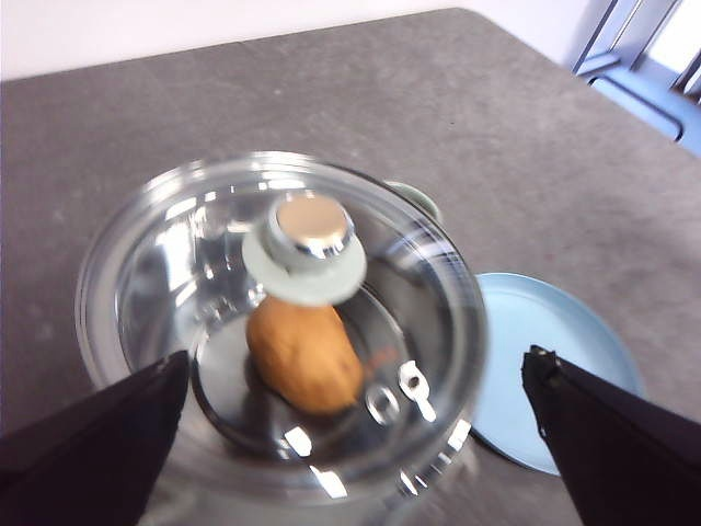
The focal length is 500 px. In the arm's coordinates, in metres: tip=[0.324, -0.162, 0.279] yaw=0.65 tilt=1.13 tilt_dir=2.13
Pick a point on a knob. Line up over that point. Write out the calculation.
Knob: pixel (311, 237)
Where the gripper would land: below the image
Offset right in the image ~ -0.013 m
Offset up in the image ~ 0.119 m
Image right, in the arm's axes = (cos(yaw), sin(yaw)) = (cos(0.65), sin(0.65)) = (0.796, 0.605)
Image up, in the arm's axes = (-sin(yaw), cos(yaw)) = (-0.605, 0.796)
Move = offset right * image right + offset up * image up = -0.013 * (0.796, 0.605) + 0.119 * (-0.605, 0.796) = (-0.082, 0.087) m
New position = tip + move = (0.324, -0.162) + (-0.082, 0.087) = (0.242, -0.075) m
Distance to move = sqrt((-0.082)**2 + 0.087**2) = 0.120 m
Lined up before moving (within 0.02 m)? 0.120 >= 0.02, so no
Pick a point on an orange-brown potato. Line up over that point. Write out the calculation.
Orange-brown potato: pixel (305, 352)
Where the gripper would land: below the image
Offset right in the image ~ -0.005 m
Offset up in the image ~ 0.107 m
Image right, in the arm's axes = (cos(yaw), sin(yaw)) = (cos(0.65), sin(0.65)) = (0.796, 0.605)
Image up, in the arm's axes = (-sin(yaw), cos(yaw)) = (-0.605, 0.796)
Move = offset right * image right + offset up * image up = -0.005 * (0.796, 0.605) + 0.107 * (-0.605, 0.796) = (-0.069, 0.082) m
New position = tip + move = (0.324, -0.162) + (-0.069, 0.082) = (0.255, -0.080) m
Distance to move = sqrt((-0.069)**2 + 0.082**2) = 0.107 m
Lined up before moving (within 0.02 m)? 0.107 >= 0.02, so no
